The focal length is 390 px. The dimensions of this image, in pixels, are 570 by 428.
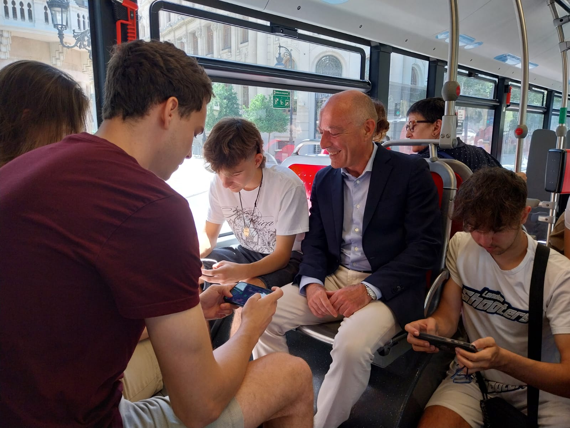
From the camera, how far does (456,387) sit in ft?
5.59

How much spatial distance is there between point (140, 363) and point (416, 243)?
4.61 ft

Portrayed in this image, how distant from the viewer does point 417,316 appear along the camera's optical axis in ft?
6.31

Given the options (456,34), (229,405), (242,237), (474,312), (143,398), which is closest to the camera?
(229,405)

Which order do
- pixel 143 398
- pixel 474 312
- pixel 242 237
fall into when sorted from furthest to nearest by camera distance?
pixel 242 237, pixel 474 312, pixel 143 398

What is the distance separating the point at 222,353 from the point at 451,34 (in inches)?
80.1

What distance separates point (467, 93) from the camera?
613cm

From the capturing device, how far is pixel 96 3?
7.34ft

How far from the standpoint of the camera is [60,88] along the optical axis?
1411 mm

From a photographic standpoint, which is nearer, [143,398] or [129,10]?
[143,398]

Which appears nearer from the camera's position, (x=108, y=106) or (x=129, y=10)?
(x=108, y=106)

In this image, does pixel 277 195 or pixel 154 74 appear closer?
pixel 154 74

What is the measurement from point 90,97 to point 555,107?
10.0 meters

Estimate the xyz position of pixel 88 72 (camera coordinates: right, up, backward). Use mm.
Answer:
(-1176, 842, -2355)

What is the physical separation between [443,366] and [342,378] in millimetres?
706

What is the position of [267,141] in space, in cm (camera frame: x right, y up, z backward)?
(-16, 67, -363)

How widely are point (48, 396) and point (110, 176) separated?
47 cm

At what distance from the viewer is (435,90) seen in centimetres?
540

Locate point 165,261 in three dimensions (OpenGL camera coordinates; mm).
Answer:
(-258, -103, -850)

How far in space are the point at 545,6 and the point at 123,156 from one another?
5.71 meters

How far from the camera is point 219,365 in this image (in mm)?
993

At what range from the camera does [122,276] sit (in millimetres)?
809

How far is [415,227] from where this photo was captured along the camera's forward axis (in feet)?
6.79
